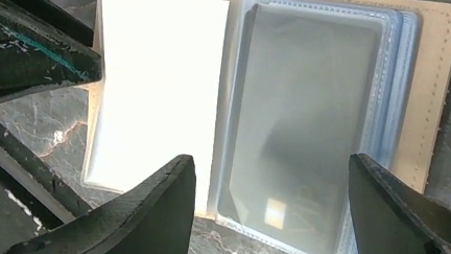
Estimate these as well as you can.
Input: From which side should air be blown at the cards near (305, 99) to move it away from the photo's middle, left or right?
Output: left
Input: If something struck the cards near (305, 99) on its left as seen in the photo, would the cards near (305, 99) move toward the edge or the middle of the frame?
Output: the edge
